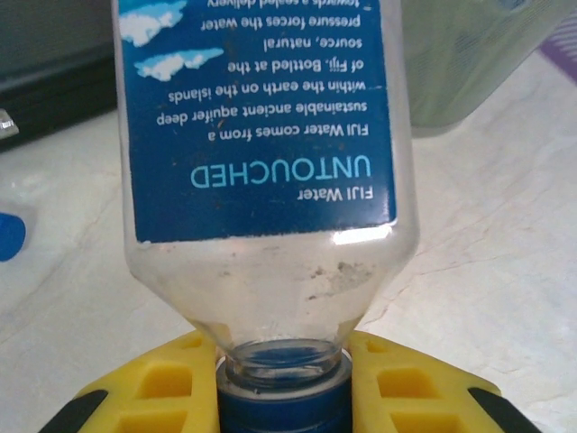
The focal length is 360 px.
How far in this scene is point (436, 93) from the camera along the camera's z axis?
31.9cm

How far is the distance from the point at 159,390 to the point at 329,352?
1.27 inches

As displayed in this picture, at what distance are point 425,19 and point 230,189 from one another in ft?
0.894

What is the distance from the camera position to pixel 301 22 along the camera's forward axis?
0.173 feet

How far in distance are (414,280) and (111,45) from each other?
1.033 ft

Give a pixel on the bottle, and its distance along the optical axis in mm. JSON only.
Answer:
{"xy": [261, 135], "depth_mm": 51}

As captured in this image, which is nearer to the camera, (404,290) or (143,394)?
(143,394)

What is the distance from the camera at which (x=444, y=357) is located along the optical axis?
273 mm

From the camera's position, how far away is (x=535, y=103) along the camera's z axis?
0.449m

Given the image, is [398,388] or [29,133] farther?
[29,133]

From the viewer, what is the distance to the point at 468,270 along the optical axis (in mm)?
314

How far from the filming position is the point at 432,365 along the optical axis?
0.229 feet

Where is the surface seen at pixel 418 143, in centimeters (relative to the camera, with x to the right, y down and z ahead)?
(14.5, -7.9, 37.7)

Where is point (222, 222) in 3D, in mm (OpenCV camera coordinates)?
(-9, 1, 51)

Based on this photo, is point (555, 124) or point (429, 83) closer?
point (429, 83)

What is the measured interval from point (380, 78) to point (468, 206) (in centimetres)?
33.9

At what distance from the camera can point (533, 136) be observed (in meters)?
0.417

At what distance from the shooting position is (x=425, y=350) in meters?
0.273
